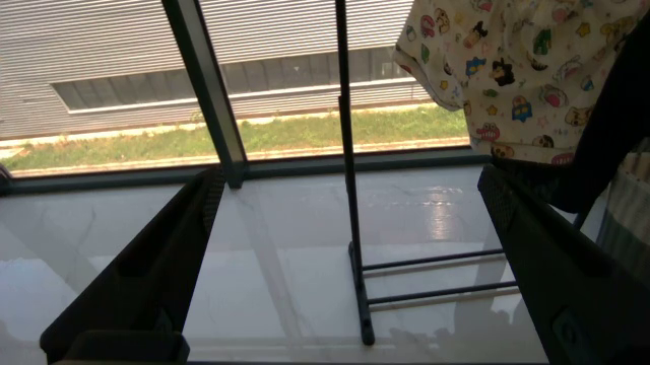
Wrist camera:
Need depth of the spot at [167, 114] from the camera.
That's 125 cm.
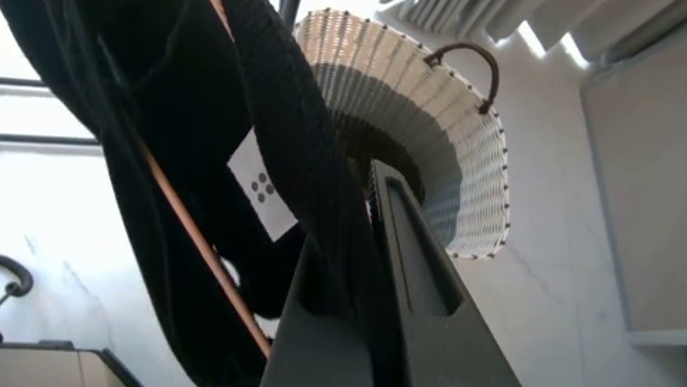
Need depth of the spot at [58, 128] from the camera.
That's 104 cm.
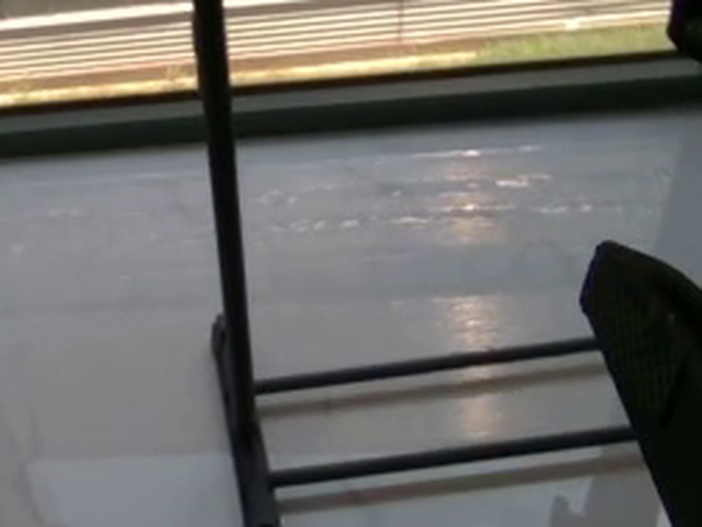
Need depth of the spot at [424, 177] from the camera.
That's 99 cm.
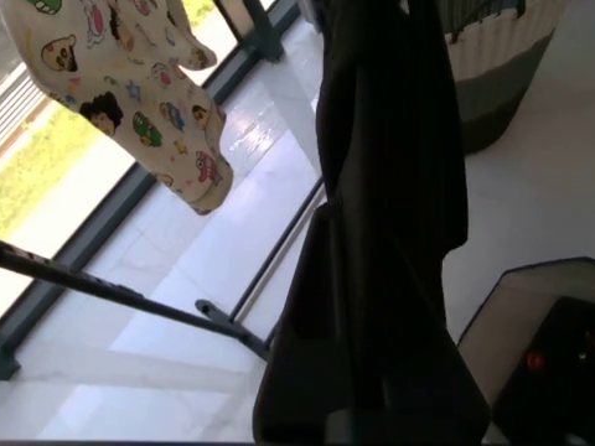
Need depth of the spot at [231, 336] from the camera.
That's 115 cm.
